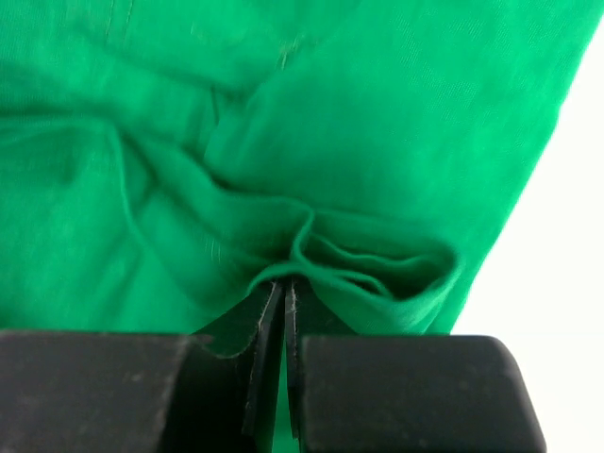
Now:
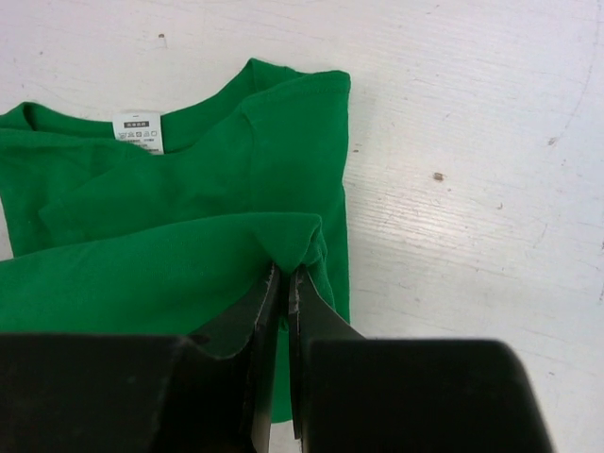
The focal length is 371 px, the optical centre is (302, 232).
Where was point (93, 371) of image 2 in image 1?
on the gripper
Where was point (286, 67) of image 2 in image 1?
out of view
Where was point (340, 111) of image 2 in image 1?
out of view
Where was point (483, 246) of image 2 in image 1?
out of view
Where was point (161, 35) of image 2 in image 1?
out of view
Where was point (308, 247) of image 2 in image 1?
moved
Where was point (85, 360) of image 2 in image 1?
on the gripper
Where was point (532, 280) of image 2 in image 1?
out of view
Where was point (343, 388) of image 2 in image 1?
on the gripper
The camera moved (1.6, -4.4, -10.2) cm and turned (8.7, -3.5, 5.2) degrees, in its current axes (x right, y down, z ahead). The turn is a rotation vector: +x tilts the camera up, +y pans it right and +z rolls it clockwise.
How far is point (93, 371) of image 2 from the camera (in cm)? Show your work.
Match in image 1: it moves with the camera, so can't triangulate
Depth by eye ≈ 3.2 cm
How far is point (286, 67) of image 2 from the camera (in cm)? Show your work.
Match in image 1: out of view, so can't triangulate
Depth by eye ≈ 23.4 cm
